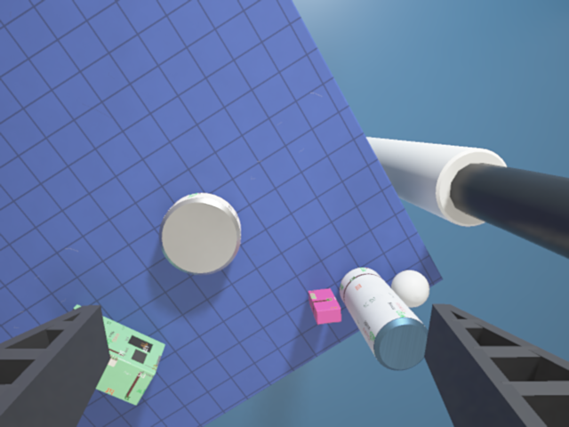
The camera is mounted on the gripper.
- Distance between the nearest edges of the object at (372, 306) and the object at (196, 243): 13.2 centimetres
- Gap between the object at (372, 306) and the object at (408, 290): 0.6 centimetres
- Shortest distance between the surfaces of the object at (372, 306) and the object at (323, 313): 1.1 centimetres
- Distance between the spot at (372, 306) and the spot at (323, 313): 6.3 centimetres
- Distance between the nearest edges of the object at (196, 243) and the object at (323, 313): 10.3 centimetres
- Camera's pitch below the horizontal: 76°
